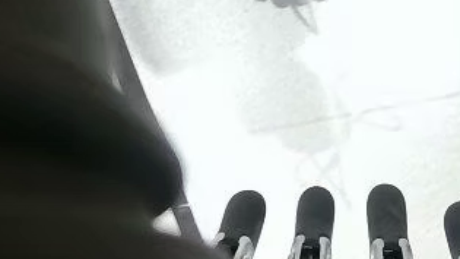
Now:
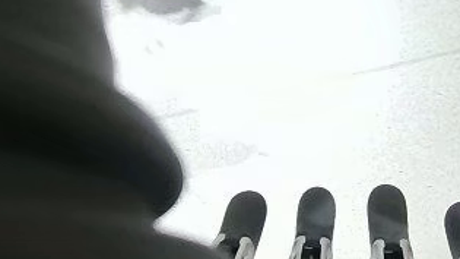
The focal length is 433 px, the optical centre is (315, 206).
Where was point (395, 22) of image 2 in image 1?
[454, 53]
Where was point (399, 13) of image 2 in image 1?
[459, 44]
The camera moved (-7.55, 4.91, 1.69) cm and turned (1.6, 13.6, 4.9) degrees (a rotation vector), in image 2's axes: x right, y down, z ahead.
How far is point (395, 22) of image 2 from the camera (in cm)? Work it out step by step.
Match in image 1: (454, 53)
Lens distortion: small
Corrected for the turn = (454, 53) rotated by (-1.6, -13.6, -4.9) degrees = (334, 66)
Disparity in x = 334 − 395 = -61 px
Pixels from centre = 334 − 315 = 19 px
Depth = (focal length × move right − pixels from centre × move ahead) / disparity = (433 × (-7.55) − 19 × 1.69) / (-61) = (-3269.15 − 32.11) / (-61) = -3301.26 / (-61) = 54.1 cm
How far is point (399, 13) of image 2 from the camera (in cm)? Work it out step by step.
Match in image 1: (459, 44)
Lens distortion: small
Corrected for the turn = (459, 44) rotated by (-1.6, -13.6, -4.9) degrees = (338, 58)
Disparity in x = 338 − 399 = -61 px
Pixels from centre = 338 − 315 = 23 px
Depth = (focal length × move right − pixels from centre × move ahead) / disparity = (433 × (-7.55) − 23 × 1.69) / (-61) = (-3269.15 − 38.87) / (-61) = -3308.02 / (-61) = 54.2 cm
